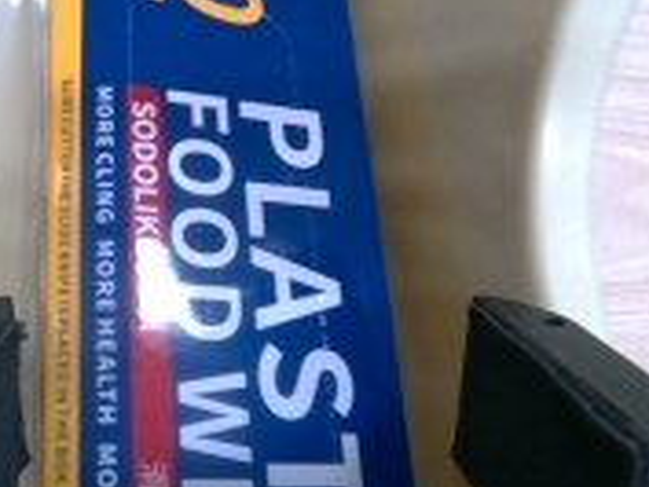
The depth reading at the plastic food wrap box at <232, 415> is 9.1 cm.
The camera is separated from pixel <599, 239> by 29.8 cm.
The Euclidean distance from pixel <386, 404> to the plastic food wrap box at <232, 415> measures 2.0 cm.
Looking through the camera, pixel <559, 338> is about 8.9 cm away.
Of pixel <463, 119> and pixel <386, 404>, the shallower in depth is pixel <386, 404>.
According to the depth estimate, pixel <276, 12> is 12.3 cm from the camera.
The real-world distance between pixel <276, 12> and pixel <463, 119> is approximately 3.2 cm.
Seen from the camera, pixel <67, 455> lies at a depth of 8.2 cm.
